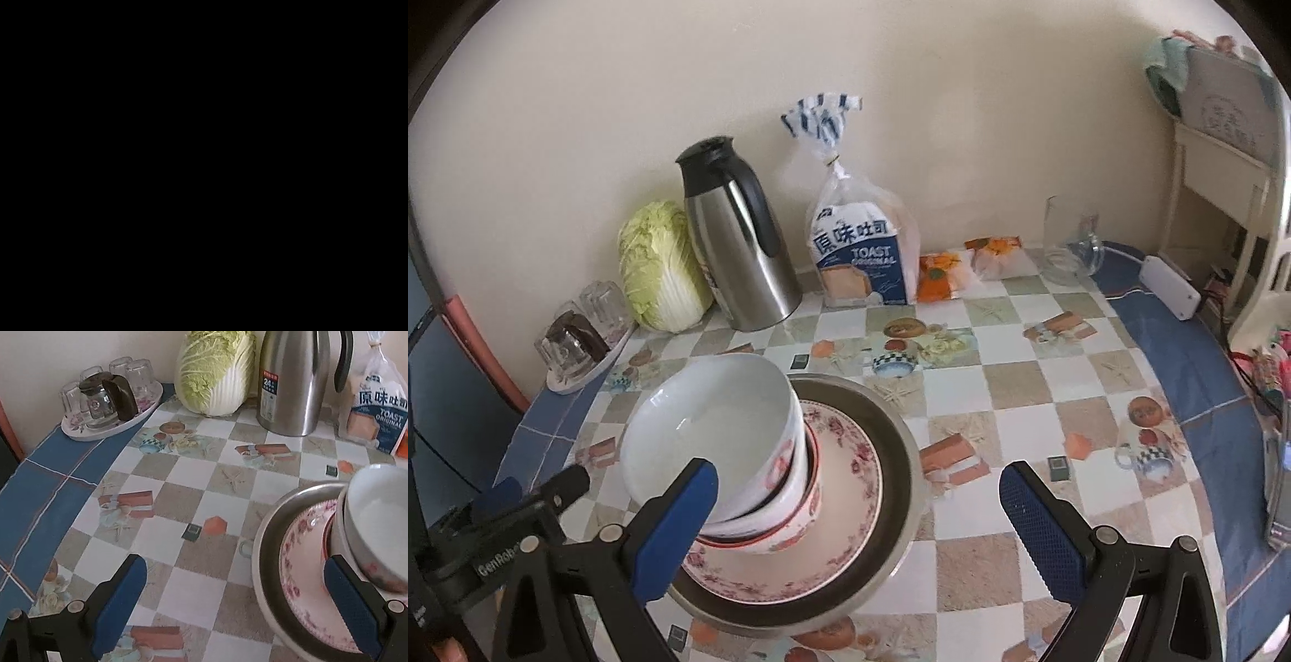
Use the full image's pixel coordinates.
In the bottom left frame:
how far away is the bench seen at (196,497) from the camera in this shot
345 mm
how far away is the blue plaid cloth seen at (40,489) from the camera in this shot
395 mm
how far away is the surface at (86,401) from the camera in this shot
441 mm
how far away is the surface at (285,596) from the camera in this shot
187 mm
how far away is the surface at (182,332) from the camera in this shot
472 mm
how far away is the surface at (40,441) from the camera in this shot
506 mm
